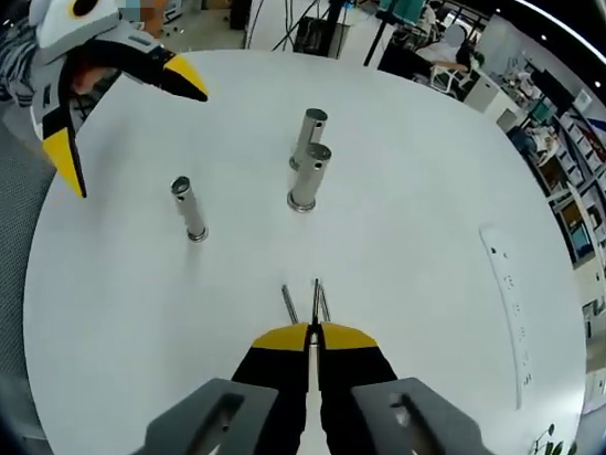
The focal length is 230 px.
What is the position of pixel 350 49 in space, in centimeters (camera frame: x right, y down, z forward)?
(39.6, -146.4, 148.6)

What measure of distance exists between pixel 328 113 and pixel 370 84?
0.186 metres

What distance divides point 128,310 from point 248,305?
99mm

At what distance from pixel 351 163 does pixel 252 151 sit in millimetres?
112

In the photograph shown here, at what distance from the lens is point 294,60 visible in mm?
380

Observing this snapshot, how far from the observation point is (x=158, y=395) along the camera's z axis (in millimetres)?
111

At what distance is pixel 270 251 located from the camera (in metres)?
0.187

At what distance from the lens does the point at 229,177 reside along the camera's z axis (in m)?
0.212

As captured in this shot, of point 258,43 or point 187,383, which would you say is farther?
point 258,43

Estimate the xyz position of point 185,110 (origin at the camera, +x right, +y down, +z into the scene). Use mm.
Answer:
(-151, -149, 247)

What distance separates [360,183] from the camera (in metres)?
0.246

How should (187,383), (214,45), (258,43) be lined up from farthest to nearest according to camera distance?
(214,45) → (258,43) → (187,383)

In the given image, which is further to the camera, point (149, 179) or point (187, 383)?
point (149, 179)

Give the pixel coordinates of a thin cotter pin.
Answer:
(316, 302)

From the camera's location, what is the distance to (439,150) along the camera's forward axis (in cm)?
33.2

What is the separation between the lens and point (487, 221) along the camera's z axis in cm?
28.1

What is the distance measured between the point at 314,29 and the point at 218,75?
215.2cm

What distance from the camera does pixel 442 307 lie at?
0.195 m
